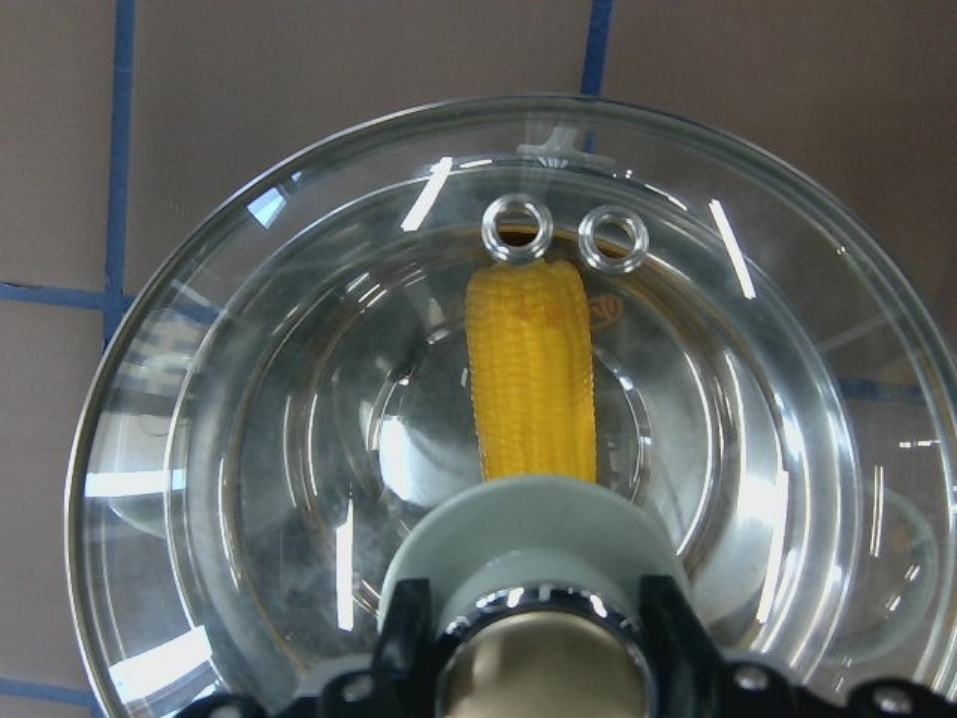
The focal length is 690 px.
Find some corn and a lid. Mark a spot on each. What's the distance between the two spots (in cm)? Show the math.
Corn: at (527, 313), depth ≈ 26.7 cm
Lid: at (277, 422), depth ≈ 26.7 cm
Gap in the image plane ≈ 10.5 cm
Depth gap = 26.7 - 26.7 = 0.0 cm
Total distance = √(gap in the image plane² + depth gap²) = √(10.5² + 0.0²) = 10.5 cm
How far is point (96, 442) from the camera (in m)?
0.20
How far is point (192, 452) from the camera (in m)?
0.24
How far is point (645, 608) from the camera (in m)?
0.14
